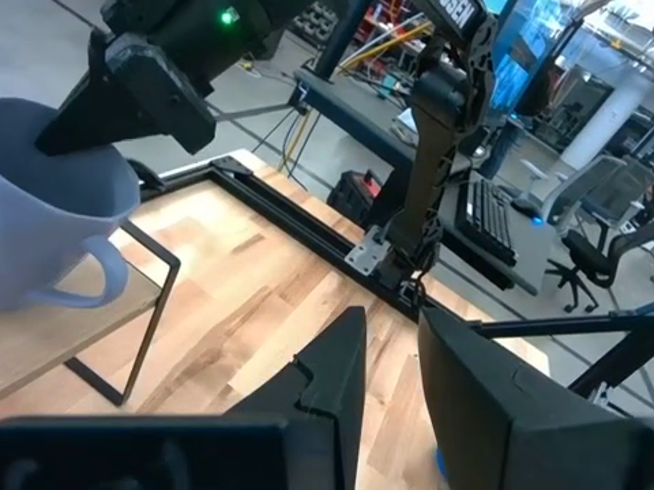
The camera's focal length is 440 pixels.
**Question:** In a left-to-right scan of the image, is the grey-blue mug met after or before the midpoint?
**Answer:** before

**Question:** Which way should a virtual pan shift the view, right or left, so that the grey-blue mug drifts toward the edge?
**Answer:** right

